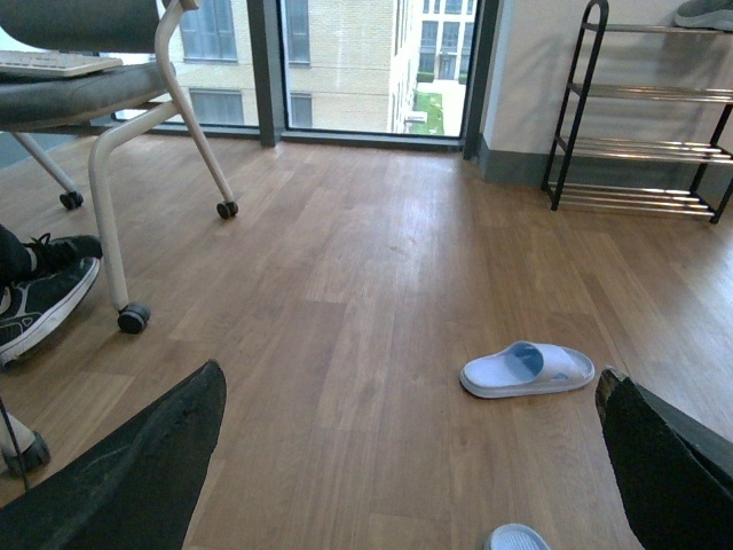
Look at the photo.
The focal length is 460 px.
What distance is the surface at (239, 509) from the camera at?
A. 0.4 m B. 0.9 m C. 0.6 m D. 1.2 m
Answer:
C
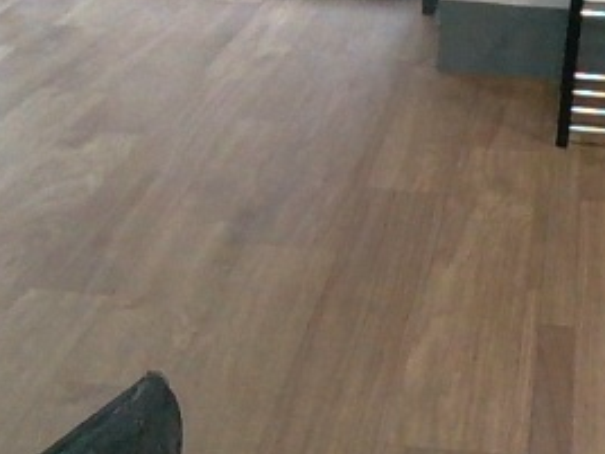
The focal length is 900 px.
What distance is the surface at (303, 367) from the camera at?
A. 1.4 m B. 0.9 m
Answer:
B
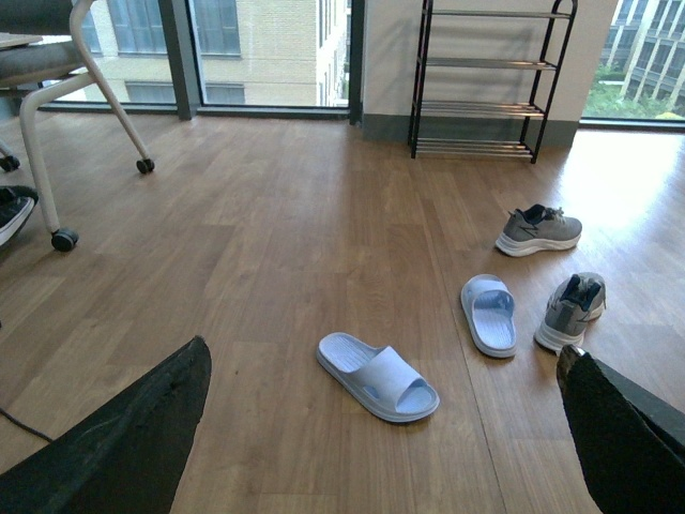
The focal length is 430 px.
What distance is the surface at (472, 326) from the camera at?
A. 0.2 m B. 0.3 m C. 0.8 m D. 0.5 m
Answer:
C
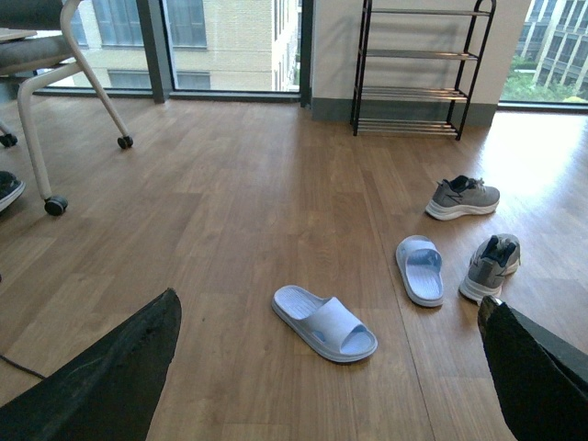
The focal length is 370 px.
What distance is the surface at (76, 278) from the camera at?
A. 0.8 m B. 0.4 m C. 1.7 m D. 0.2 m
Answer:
A
